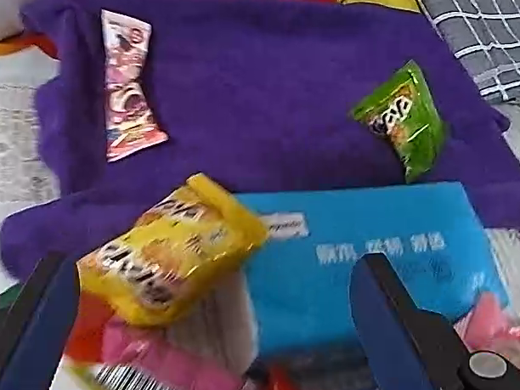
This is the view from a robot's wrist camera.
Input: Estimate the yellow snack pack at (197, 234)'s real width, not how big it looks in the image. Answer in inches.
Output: 2 inches
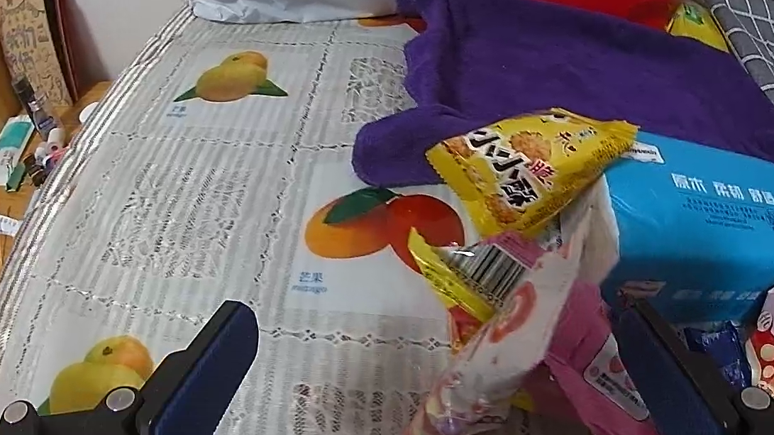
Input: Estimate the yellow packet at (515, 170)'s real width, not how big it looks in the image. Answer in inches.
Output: 2 inches
